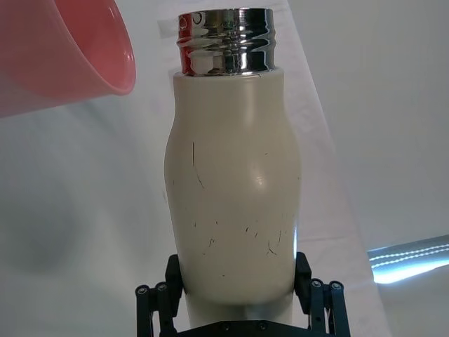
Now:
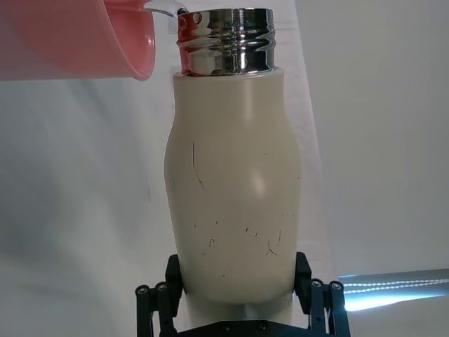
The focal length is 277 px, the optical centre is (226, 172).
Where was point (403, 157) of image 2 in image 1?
[419, 119]
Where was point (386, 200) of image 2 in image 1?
[407, 166]
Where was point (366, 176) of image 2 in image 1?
[382, 145]
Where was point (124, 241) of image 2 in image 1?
[146, 243]
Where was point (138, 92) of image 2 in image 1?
[139, 102]
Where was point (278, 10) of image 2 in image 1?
out of view
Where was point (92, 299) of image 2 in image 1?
[123, 300]
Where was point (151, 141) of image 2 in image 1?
[160, 146]
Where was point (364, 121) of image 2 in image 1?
[372, 90]
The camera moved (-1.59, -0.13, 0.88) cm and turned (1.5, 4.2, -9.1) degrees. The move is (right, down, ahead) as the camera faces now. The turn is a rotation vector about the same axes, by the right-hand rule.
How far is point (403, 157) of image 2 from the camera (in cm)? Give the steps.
Match in image 1: (419, 119)
Lens distortion: small
Corrected for the turn = (419, 119) rotated by (-1.5, -4.2, 9.1) degrees = (395, 157)
Shift in x = 395 − 403 = -8 px, too small to triangulate
Depth ≈ 73.4 cm
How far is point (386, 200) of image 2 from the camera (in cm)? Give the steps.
Match in image 1: (407, 166)
Lens distortion: small
Corrected for the turn = (407, 166) rotated by (-1.5, -4.2, 9.1) degrees = (378, 199)
Shift in x = 378 − 386 = -8 px, too small to triangulate
Depth ≈ 75.2 cm
